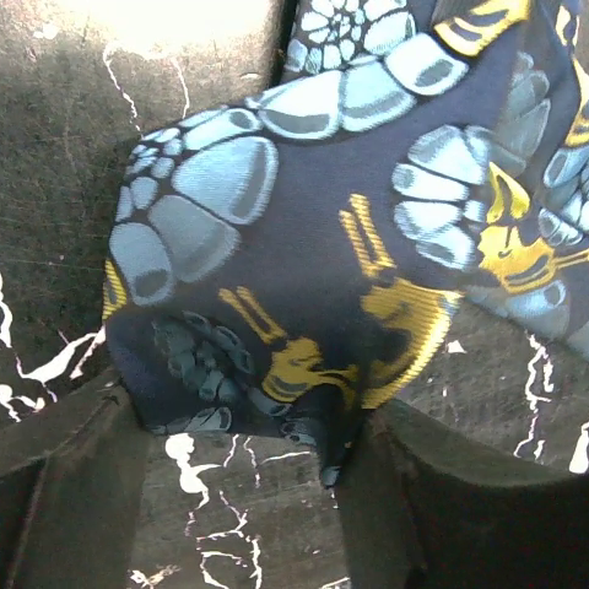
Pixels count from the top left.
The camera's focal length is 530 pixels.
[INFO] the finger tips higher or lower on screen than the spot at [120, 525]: higher
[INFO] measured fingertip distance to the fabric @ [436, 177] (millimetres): 79
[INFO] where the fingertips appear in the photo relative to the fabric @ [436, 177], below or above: below
